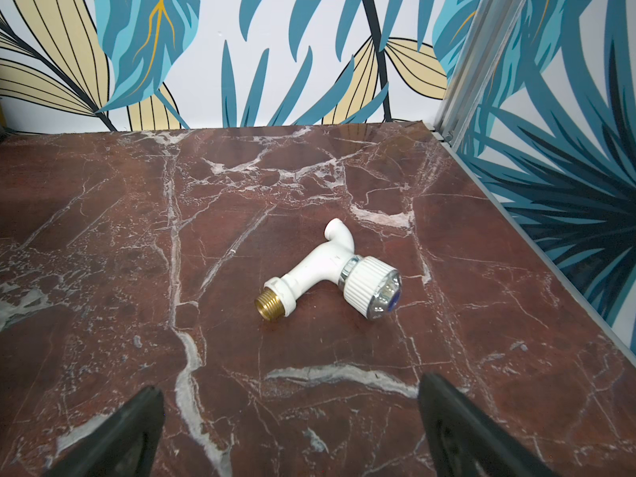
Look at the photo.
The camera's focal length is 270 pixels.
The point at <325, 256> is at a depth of two hundred fourteen millimetres.
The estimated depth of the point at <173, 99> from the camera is three hundred seventy millimetres.
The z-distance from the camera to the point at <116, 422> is sixty-eight millimetres.
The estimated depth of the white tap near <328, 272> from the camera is two hundred nine millimetres.
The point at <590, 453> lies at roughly one hundred seventy-three millimetres from the camera.
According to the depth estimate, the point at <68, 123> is three hundred sixty-one millimetres from the camera.
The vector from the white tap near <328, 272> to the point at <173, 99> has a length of three hundred forty-seven millimetres.
